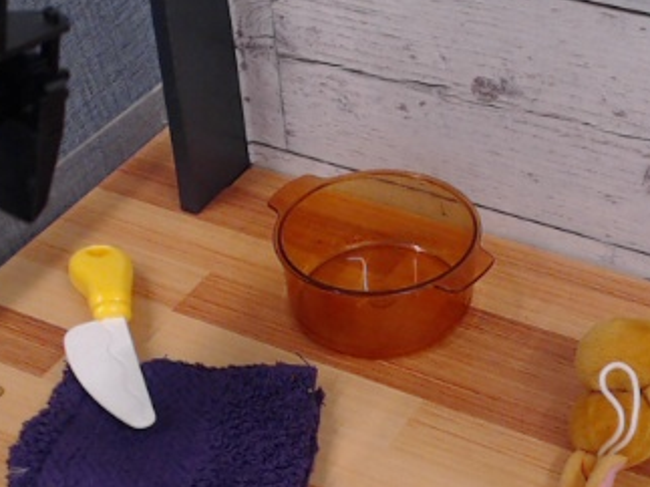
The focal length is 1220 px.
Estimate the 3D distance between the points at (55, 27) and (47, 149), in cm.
4.0
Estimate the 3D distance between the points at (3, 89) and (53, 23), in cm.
2.8
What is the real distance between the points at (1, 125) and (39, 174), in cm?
2.0
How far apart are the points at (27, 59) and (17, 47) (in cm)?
1.9
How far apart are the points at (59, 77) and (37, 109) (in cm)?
1.5
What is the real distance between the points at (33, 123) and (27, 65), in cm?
1.9
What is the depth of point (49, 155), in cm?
41.7
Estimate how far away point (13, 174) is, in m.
0.419
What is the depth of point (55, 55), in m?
0.413
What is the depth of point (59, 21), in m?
0.406
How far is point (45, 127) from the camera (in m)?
0.408
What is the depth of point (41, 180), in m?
0.420
